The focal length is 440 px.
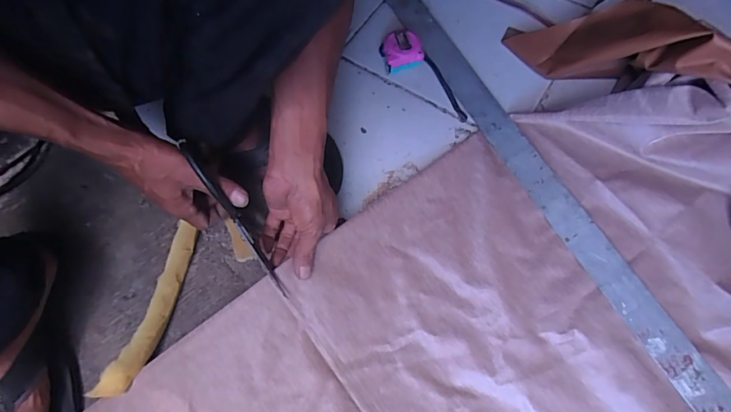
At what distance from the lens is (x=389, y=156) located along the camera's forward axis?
0.593 meters

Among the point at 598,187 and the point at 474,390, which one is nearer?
the point at 474,390

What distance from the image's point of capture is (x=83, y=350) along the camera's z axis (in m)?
0.503

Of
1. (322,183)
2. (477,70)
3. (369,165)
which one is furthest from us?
(477,70)

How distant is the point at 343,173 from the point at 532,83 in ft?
1.027

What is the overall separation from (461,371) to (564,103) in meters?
0.392

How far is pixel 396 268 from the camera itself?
0.536 m

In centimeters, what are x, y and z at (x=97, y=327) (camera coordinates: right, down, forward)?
(-31.7, 14.3, 51.4)

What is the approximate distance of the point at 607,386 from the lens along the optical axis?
1.580 feet

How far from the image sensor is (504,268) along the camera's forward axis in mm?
527

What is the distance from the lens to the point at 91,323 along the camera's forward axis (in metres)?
0.515

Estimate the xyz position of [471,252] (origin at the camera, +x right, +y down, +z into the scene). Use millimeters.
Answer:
(131, 57, 539)

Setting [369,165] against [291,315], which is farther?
[369,165]

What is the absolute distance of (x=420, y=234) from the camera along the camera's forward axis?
1.800ft

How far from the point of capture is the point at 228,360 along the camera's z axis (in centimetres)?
48.7

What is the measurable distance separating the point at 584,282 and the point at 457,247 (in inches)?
6.17

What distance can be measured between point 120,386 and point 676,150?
28.05 inches

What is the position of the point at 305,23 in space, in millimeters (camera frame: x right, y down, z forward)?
(-38, -117, 279)

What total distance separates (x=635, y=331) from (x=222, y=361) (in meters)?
0.470

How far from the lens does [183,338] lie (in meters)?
0.493

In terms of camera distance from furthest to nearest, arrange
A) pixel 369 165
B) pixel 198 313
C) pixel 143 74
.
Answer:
pixel 369 165 > pixel 198 313 > pixel 143 74

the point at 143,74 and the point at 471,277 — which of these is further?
the point at 471,277

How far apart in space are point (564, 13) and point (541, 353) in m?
0.495
